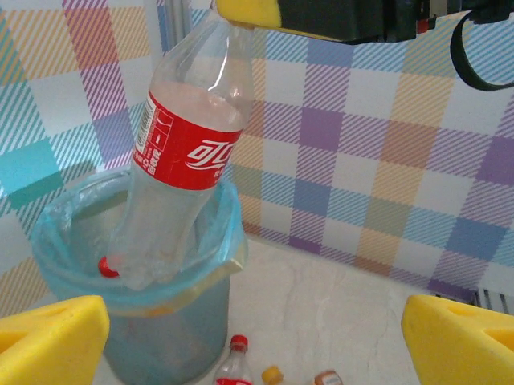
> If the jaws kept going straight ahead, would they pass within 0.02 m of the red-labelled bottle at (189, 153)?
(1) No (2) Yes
(1)
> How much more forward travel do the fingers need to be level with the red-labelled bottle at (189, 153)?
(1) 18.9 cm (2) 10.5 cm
(2)
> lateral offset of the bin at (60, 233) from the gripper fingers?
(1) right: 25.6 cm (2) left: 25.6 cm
(2)
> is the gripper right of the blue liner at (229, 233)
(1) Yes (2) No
(1)
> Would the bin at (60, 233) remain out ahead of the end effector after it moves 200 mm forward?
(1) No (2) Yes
(2)
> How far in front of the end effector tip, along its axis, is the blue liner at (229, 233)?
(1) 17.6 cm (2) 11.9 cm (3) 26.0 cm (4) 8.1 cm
(3)
